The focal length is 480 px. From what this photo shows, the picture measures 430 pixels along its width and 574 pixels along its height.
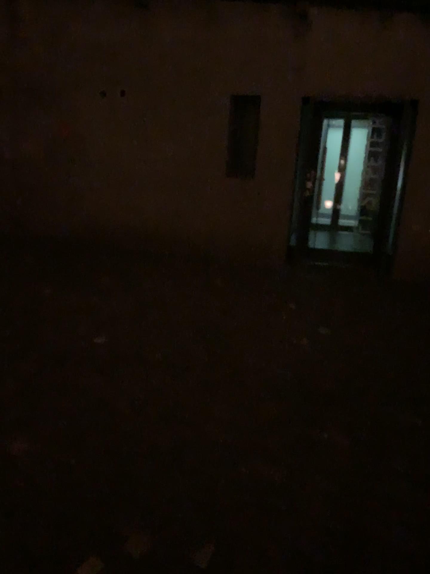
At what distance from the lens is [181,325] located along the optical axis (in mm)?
3756

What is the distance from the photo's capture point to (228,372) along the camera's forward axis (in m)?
3.06

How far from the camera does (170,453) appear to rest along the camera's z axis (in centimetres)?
226

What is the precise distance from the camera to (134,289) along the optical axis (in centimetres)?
448

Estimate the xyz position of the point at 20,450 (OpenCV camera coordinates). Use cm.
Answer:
(-90, 79, 223)

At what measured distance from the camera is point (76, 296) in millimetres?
4227

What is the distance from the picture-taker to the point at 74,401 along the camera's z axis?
8.69 ft

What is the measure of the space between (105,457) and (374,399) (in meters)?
1.56

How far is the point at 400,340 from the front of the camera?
12.0 ft

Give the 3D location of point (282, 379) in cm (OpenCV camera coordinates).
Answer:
(42, 61, 300)

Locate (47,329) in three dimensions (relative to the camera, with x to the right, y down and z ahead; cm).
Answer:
(-123, 36, 354)

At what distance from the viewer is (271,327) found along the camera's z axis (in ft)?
12.5

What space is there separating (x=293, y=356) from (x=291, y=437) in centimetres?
95

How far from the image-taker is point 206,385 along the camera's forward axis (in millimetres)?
2881

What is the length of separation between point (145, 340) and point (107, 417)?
0.97 meters
